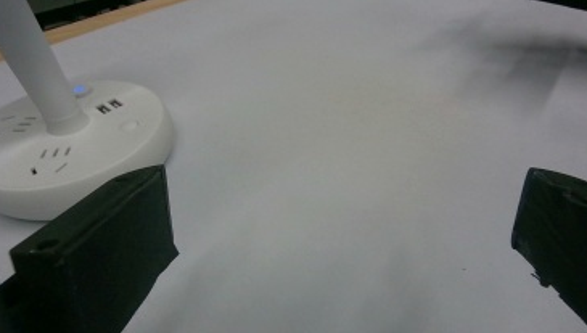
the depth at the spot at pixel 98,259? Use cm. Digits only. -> 6.6
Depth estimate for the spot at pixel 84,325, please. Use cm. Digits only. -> 6.3
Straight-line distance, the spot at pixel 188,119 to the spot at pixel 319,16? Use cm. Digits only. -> 25.1
